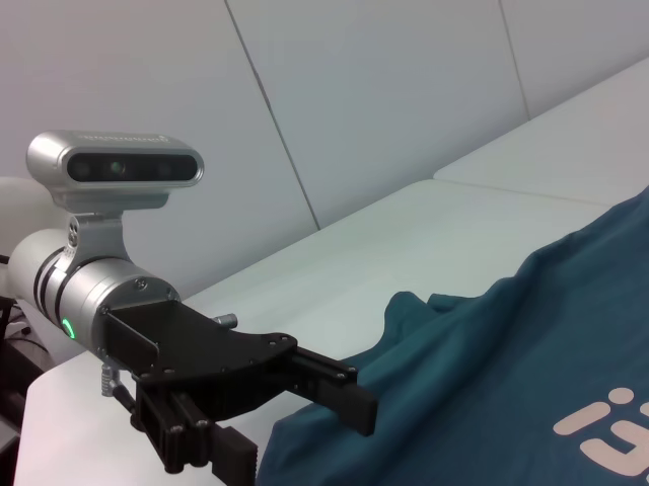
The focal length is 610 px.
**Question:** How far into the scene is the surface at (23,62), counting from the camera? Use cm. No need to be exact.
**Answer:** 73 cm

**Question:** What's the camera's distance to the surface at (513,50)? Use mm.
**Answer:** 941 mm

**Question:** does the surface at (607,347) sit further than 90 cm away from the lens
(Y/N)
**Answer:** N

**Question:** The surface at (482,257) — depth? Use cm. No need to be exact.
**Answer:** 60 cm

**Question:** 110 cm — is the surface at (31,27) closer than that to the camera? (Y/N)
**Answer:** Y

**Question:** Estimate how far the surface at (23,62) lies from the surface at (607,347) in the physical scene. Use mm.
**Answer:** 697 mm

